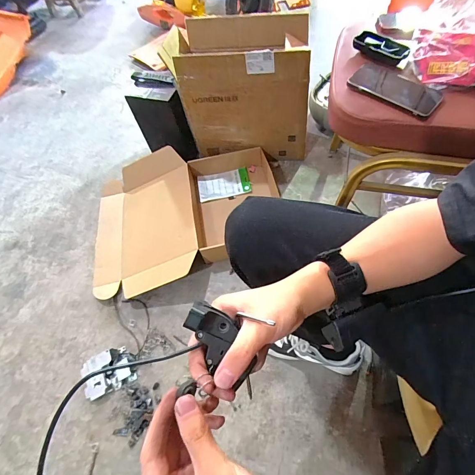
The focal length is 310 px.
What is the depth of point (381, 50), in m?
0.623
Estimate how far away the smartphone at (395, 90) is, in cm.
58.4
